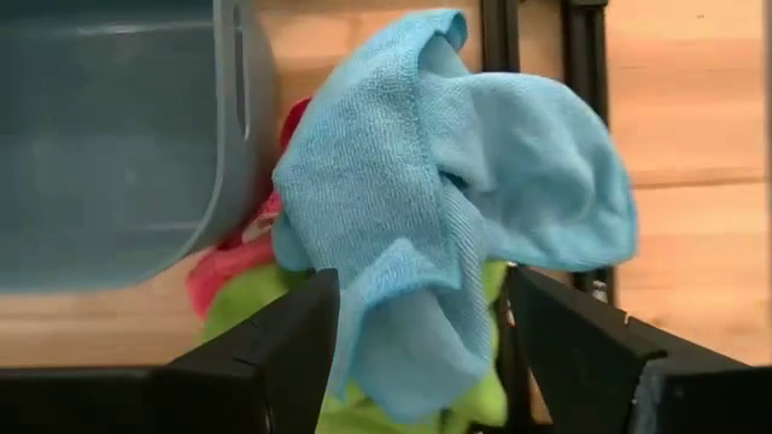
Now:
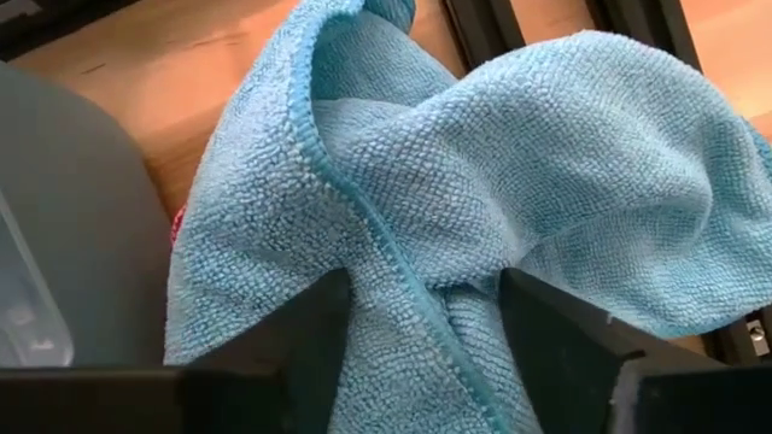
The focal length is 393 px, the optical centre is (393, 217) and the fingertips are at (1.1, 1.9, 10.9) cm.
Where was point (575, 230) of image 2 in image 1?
[517, 186]
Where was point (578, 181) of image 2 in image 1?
[526, 147]
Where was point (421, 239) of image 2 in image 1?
[443, 139]
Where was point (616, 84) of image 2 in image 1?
[557, 107]
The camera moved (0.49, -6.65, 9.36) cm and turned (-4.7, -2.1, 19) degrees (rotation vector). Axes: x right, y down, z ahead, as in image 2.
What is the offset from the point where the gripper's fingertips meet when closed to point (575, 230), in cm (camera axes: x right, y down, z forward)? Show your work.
Same point in image 1: (517, 186)
Lens distortion: small
Corrected for the turn = (517, 186) rotated by (4.7, 2.1, -19) degrees = (512, 111)
Disparity in y = 111 - 230 = -119 px
Pixels from centre = 111 - 217 = -106 px
Depth = (focal length · move down - pixels from centre · move ahead) / disparity = (393 · (-6.65) - (-106) · 9.36) / (-119) = (-2613.45 - (-992.16)) / (-119) = -1621.29 / (-119) = 13.6 cm
Right of the camera = (x - centre x) · depth / focal length = (575 - 393) · 13.6 / 393 = 6.3 cm
Down from the camera = (y - centre y) · depth / focal length = (230 - 217) · 13.6 / 393 = 0.4 cm
From the fingertips = (right, down, depth) - fingertips = (6.3, 0.4, 13.6) - (1.1, 1.9, 10.9) = (5.2, -1.5, 2.7) cm
Would the fingertips close on that exact spot? no
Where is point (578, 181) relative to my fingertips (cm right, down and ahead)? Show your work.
Same point in image 1: (526, 147)
Lens distortion: small
Corrected for the turn = (526, 147) rotated by (4.7, 2.1, -19) degrees = (509, 69)
Disparity in y = 69 - 181 = -112 px
Pixels from centre = 69 - 217 = -148 px
Depth = (focal length · move down - pixels from centre · move ahead) / disparity = (393 · (-6.65) - (-148) · 9.36) / (-112) = (-2613.45 - (-1385.28)) / (-112) = -1228.17 / (-112) = 11.0 cm
Right of the camera = (x - centre x) · depth / focal length = (578 - 393) · 11.0 / 393 = 5.2 cm
Down from the camera = (y - centre y) · depth / focal length = (181 - 217) · 11.0 / 393 = -1.0 cm
From the fingertips = (right, down, depth) - fingertips = (5.2, -1.0, 11.0) - (1.1, 1.9, 10.9) = (4.1, -2.9, 0.1) cm
Would the fingertips close on that exact spot? no
